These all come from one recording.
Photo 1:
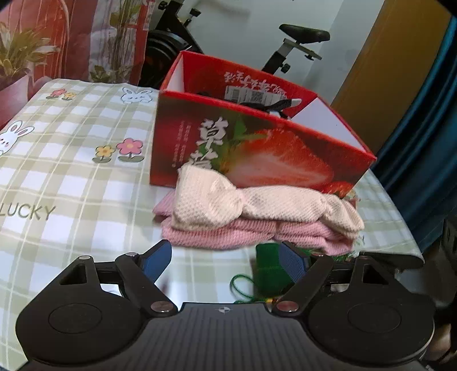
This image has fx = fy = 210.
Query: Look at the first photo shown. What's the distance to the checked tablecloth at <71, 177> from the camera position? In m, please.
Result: 0.228 m.
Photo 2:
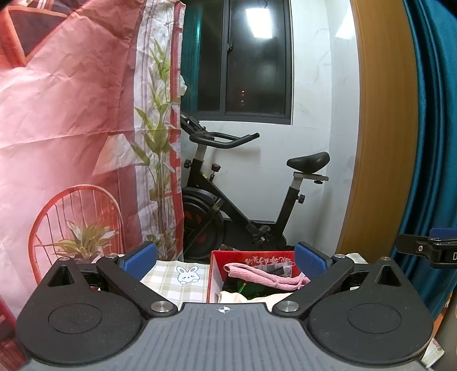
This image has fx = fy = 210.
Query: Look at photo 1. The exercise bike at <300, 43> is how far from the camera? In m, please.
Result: 0.784 m.
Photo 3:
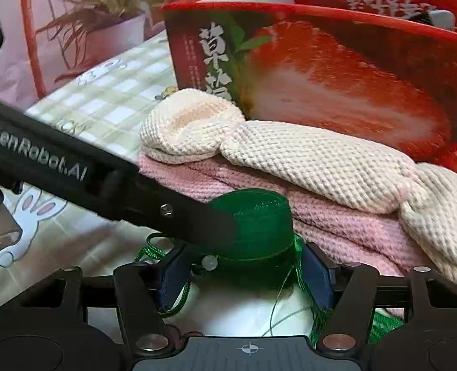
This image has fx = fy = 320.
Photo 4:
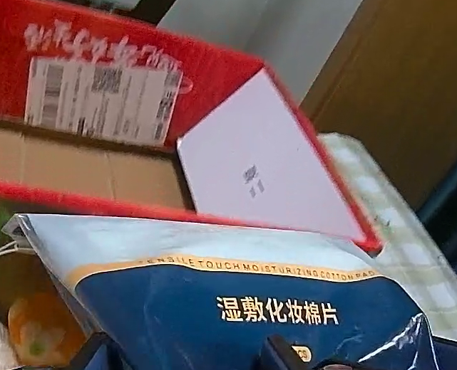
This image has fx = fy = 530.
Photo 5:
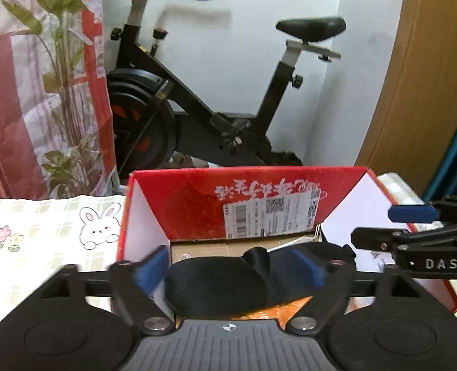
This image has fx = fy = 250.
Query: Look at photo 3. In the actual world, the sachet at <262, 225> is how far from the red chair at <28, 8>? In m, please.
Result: 0.646 m.
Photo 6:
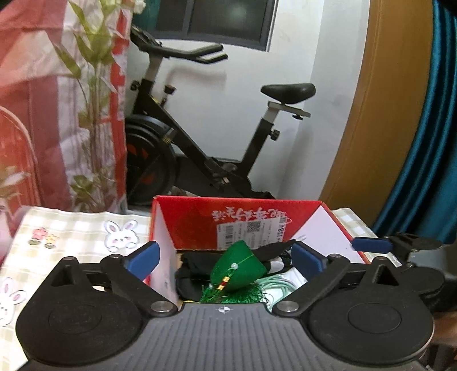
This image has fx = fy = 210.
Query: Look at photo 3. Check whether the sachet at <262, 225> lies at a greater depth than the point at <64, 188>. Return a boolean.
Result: True
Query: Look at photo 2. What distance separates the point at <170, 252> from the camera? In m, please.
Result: 1.116 m.
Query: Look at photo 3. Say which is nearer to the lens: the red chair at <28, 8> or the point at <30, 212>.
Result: The point at <30, 212>.
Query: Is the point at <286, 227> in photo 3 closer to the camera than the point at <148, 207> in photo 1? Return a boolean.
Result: True
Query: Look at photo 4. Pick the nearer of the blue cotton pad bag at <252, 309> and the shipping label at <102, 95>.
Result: The blue cotton pad bag.
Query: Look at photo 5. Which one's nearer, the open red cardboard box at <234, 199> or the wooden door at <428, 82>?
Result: The open red cardboard box.
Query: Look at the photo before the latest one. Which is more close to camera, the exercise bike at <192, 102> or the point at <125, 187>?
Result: The exercise bike at <192, 102>.
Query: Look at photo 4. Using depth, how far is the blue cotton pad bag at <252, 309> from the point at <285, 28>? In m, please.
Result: 1.144 m.
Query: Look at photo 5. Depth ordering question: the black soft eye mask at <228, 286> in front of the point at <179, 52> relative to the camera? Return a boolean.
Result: True
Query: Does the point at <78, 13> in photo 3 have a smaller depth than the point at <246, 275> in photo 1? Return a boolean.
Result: False
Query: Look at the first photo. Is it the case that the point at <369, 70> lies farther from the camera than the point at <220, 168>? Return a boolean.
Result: True
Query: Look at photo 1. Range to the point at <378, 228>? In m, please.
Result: 0.362 m.
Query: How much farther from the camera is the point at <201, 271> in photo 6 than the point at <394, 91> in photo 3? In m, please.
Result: 0.123 m.
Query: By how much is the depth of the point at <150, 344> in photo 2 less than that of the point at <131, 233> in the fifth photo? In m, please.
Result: 0.167 m.
